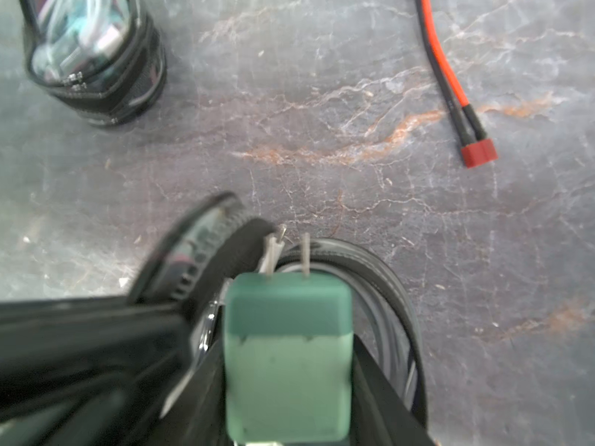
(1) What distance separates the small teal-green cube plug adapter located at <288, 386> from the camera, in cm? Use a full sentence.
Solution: From where the picture was taken, the small teal-green cube plug adapter located at <288, 386> is about 7.5cm away.
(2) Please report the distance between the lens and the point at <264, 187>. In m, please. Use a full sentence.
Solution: Seen from the camera, the point at <264, 187> lies at a depth of 0.145m.
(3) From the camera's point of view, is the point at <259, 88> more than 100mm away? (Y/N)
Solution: Y.
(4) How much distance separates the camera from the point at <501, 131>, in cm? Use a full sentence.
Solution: The point at <501, 131> sits 13.9cm from the camera.
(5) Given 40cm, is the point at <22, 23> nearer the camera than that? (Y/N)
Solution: Y.
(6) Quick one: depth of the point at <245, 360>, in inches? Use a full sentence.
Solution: The z-distance from the camera to the point at <245, 360> is 2.9in.
